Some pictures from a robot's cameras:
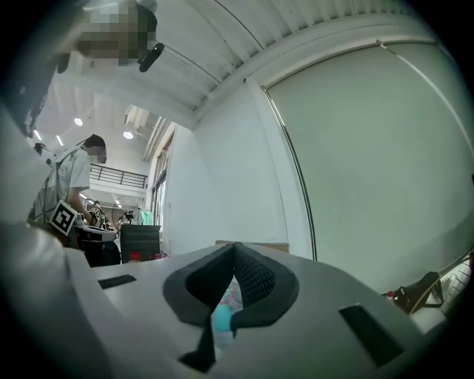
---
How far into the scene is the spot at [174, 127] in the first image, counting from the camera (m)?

3.729

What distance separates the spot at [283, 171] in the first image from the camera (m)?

0.635

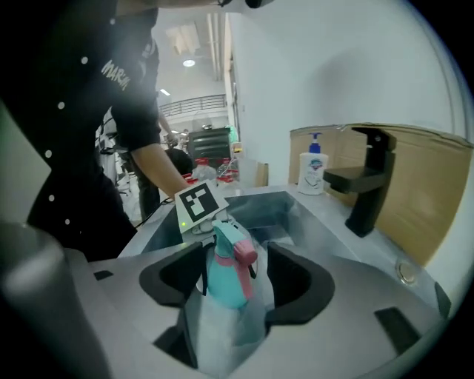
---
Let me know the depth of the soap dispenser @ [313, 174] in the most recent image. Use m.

0.265

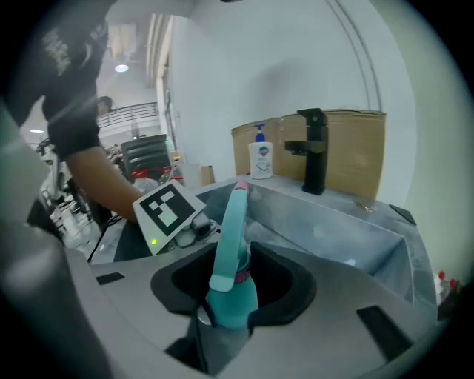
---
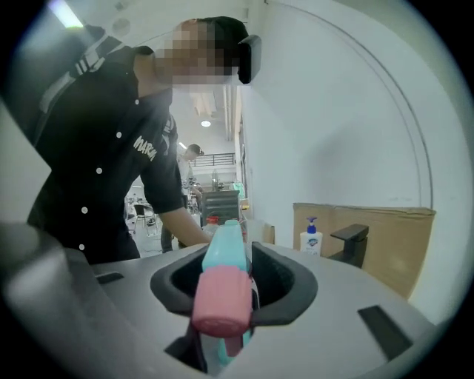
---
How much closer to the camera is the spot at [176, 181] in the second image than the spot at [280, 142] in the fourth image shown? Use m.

0.507

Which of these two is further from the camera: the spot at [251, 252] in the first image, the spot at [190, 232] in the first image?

spot at [190, 232] in the first image

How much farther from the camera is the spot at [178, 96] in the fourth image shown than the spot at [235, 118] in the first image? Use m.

2.454

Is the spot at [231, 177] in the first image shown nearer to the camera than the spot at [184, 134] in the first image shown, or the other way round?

spot at [231, 177] in the first image shown

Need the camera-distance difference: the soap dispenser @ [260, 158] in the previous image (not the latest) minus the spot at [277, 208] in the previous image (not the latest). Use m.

0.056

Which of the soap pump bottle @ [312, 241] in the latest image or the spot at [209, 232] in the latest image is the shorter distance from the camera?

soap pump bottle @ [312, 241] in the latest image

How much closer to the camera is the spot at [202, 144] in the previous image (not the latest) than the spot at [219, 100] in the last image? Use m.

3.109

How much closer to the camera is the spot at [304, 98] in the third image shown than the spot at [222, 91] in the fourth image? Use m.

3.266

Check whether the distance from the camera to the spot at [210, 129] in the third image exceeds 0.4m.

yes

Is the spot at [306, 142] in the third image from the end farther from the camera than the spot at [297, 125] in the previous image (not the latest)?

yes

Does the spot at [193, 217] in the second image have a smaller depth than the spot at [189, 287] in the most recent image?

no

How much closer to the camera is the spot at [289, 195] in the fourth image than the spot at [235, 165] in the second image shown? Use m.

0.434

